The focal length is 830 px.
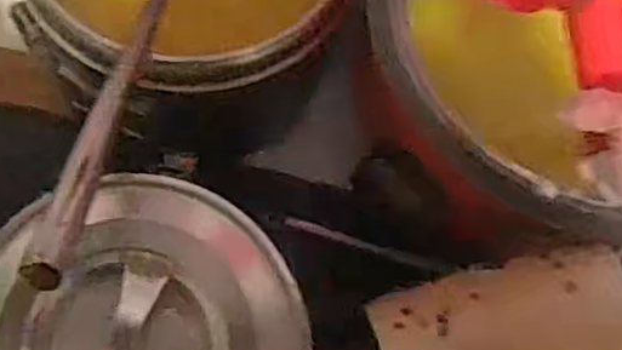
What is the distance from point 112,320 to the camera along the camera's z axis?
1.625 ft

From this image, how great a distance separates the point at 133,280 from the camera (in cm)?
50.0

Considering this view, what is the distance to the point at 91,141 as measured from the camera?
0.454 metres

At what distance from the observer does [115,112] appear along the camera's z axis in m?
0.479

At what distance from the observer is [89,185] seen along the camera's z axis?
1.433 feet

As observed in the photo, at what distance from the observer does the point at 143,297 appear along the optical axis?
500mm

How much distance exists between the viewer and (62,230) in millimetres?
410

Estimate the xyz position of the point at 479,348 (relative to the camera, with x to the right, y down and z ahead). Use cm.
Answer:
(9.9, 10.4, 52.4)

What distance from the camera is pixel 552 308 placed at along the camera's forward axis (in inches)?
20.99

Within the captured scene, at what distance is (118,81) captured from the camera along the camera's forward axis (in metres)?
0.496

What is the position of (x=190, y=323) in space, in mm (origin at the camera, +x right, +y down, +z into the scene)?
(-74, 90, 501)

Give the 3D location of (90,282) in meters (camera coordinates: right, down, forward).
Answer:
(-0.136, 0.066, 0.497)
